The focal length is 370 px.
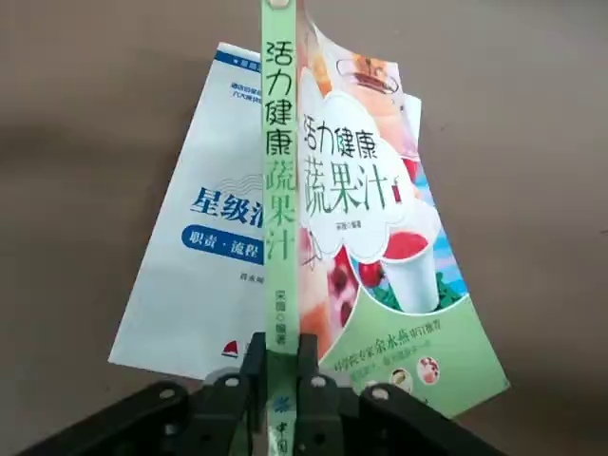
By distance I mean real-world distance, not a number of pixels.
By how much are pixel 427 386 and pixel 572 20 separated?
19.87 inches

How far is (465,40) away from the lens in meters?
0.41

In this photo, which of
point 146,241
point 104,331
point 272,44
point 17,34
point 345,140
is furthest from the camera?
point 17,34

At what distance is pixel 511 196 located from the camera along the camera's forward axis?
1.142 feet

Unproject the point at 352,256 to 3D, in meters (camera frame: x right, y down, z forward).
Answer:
(0.026, 0.013, 0.207)

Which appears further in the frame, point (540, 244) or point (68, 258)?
point (540, 244)

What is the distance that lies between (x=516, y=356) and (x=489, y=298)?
4.8 cm

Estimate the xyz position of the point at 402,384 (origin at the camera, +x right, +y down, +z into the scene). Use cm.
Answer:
(5.8, 9.0, 21.9)

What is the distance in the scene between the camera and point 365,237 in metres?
0.22

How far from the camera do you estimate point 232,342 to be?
0.22 metres

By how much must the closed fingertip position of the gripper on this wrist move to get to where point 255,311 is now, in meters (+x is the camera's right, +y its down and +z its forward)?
(-0.023, -0.002, 0.072)

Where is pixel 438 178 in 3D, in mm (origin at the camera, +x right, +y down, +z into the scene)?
(122, -51, 339)

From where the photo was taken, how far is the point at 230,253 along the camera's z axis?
238 millimetres

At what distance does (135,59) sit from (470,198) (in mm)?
325

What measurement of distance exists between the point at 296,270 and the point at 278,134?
5.1 centimetres

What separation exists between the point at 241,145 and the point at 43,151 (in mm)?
155

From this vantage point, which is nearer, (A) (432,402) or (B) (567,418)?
(A) (432,402)

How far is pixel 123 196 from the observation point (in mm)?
278

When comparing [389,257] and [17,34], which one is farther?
[17,34]

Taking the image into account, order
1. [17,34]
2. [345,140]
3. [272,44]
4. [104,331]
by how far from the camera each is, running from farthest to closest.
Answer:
[17,34], [104,331], [345,140], [272,44]

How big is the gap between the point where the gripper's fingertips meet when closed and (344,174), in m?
0.10

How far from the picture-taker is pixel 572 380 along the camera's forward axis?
0.964 feet

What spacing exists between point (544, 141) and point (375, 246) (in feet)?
0.93

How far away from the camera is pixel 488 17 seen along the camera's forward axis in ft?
1.43

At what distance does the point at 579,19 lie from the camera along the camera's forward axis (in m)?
0.47

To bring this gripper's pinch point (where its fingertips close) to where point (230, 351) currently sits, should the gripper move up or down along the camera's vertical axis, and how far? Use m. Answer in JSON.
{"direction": "down", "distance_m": 0.020}

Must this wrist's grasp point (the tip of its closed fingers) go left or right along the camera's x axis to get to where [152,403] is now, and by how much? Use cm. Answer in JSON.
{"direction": "left", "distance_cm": 3.3}
